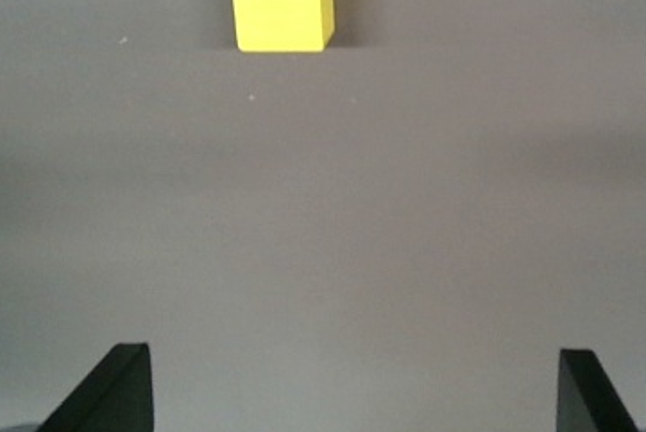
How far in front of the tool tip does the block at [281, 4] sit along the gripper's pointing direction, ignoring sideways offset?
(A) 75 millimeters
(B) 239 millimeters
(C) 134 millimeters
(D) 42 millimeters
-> (B) 239 millimeters
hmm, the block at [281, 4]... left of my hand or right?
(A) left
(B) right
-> (A) left
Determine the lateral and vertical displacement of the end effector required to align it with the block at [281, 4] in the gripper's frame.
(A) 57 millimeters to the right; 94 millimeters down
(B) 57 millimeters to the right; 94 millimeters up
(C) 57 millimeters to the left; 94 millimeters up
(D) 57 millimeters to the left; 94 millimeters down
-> (C) 57 millimeters to the left; 94 millimeters up
